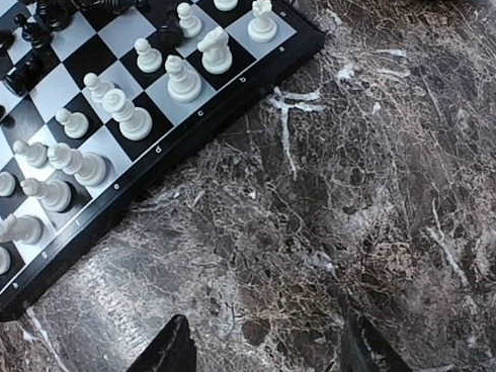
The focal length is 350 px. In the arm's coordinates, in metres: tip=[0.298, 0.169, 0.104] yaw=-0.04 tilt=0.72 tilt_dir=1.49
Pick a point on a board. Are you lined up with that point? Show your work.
Board: at (155, 166)
Going straight down, the gripper lands at: (262, 295)
Gap right in the image ≈ -0.060 m
Gap up in the image ≈ 0.071 m
Image right, in the arm's axes = (cos(yaw), sin(yaw)) = (cos(-0.04), sin(-0.04)) = (0.999, -0.040)
Image up, in the arm's axes = (-sin(yaw), cos(yaw)) = (0.040, 0.999)
Move = gap right × image right + gap up × image up = -0.060 × (0.999, -0.040) + 0.071 × (0.040, 0.999) = (-0.057, 0.073) m
Goal = tip + move = (0.298, 0.169) + (-0.057, 0.073) = (0.241, 0.242) m
Distance to move = √((-0.057)² + 0.073²) = 0.093 m
Lined up (within 0.02 m)? 0.093 ≥ 0.02, so no
